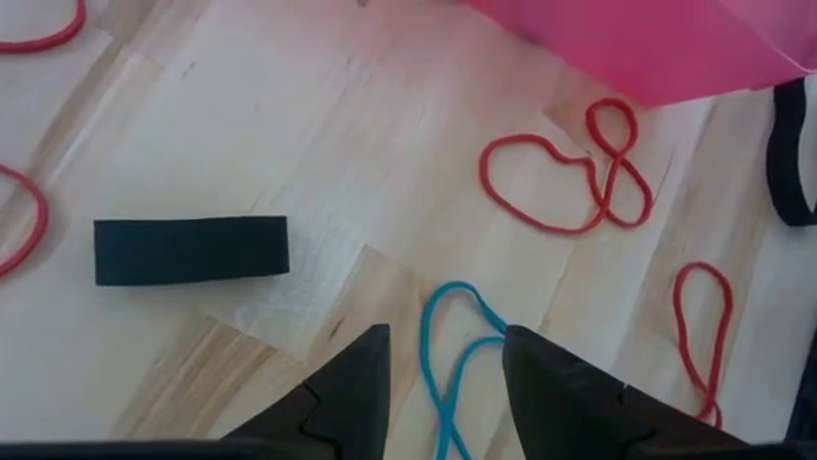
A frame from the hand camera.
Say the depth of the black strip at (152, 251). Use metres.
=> 0.134 m
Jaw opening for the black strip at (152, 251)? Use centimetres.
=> 1.8 cm
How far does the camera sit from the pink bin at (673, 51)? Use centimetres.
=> 18.5 cm
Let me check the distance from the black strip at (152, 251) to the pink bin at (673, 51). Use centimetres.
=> 20.5 cm
